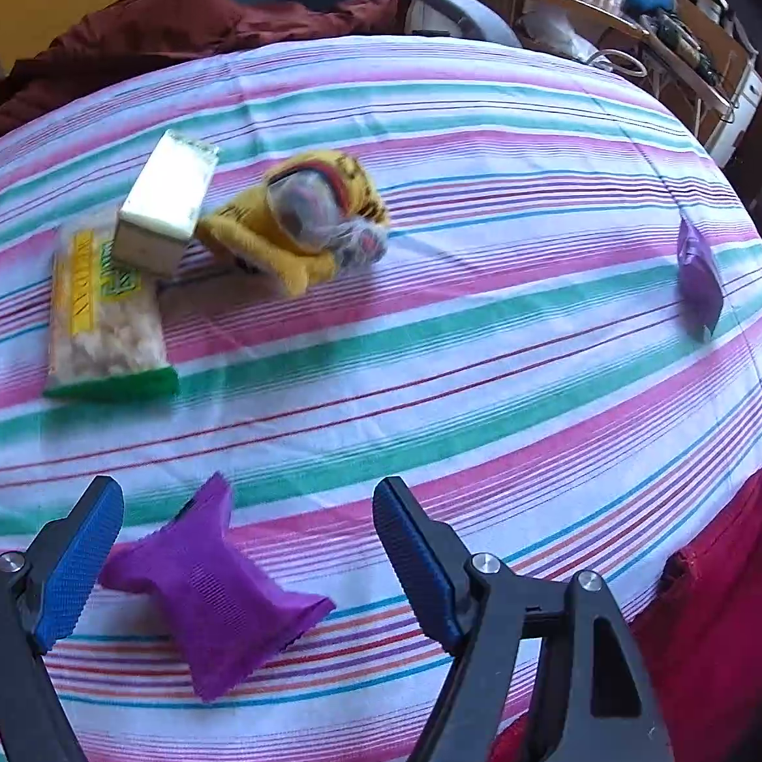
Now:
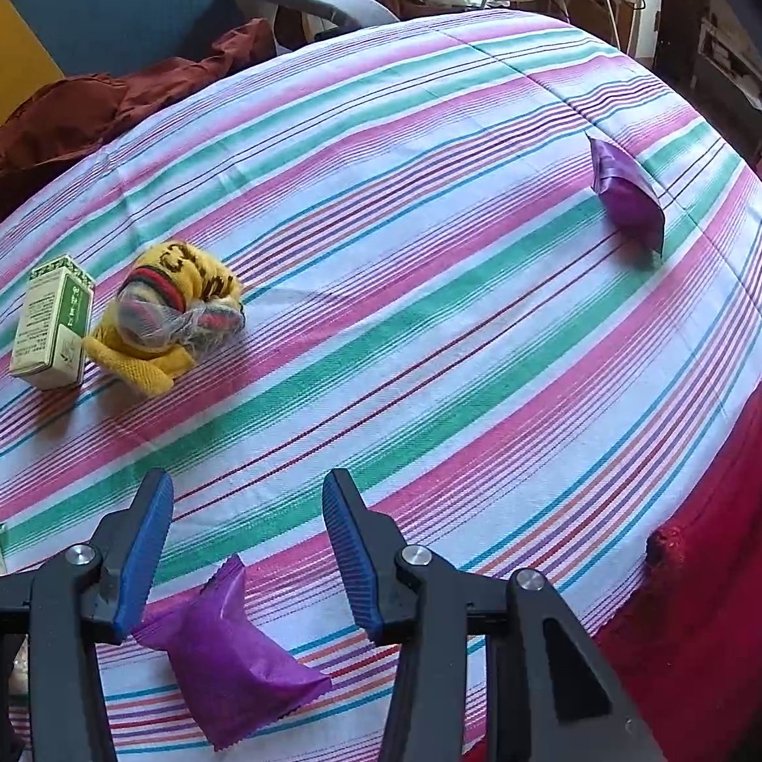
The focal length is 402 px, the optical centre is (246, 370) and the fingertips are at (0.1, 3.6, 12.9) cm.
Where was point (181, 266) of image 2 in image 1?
[354, 176]
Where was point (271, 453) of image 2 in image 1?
[388, 391]
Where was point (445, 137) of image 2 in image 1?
[564, 165]
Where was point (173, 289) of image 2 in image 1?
[344, 194]
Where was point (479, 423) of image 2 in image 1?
[569, 416]
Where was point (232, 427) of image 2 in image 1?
[350, 355]
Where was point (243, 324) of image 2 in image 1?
[381, 257]
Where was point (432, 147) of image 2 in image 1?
[553, 169]
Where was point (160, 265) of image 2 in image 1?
[337, 167]
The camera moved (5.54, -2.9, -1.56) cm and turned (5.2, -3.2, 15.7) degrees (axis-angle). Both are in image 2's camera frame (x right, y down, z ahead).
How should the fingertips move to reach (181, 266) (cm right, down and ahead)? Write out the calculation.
Match in image 1: (354, 176)
Lens distortion: significant, but it mostly cancels in the depth
Without the rotation = (354, 176) rotated by (-5.2, 3.2, -15.7) degrees = (323, 193)
Parallax in x = 323 - 181 = 142 px
Pixels from centre = 323 - 246 = 77 px
Depth = (focal length × move right - pixels from centre × move ahead) / parallax = (402 × 5.54 - 77 × (-1.56)) / 142 = (2227.08 - (-120.12)) / 142 = 2347.2 / 142 = 16.5 cm
Right of the camera ≈ -2.8 cm
Down from the camera ≈ -4.4 cm
Offset = (right, down, depth) - fingertips = (-2.8, -4.4, 16.5) - (0.1, 3.6, 12.9) = (-2.9, -8.0, 3.6) cm
Is that point where the fingertips would close? no
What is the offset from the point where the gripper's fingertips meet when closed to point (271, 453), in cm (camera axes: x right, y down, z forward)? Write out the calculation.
Match in image 1: (388, 391)
Lens distortion: small
Without the rotation = (388, 391) rotated by (-5.2, 3.2, -15.7) degrees = (420, 385)
Parallax in x = 420 - 271 = 149 px
Pixels from centre = 420 - 246 = 174 px
Depth = (focal length × move right - pixels from centre × move ahead) / parallax = (402 × 5.54 - 174 × (-1.56)) / 149 = (2227.08 - (-271.44)) / 149 = 2498.52 / 149 = 16.8 cm
Right of the camera = (x - centre x) × depth / focal length = (271 - 246) × 16.8 / 402 = 1.0 cm
Down from the camera = (y - centre y) × depth / focal length = (453 - 370) × 16.8 / 402 = 3.5 cm
Offset = (right, down, depth) - fingertips = (1.0, 3.5, 16.8) - (0.1, 3.6, 12.9) = (0.9, -0.1, 3.9) cm
Is that point where the fingertips would close? no
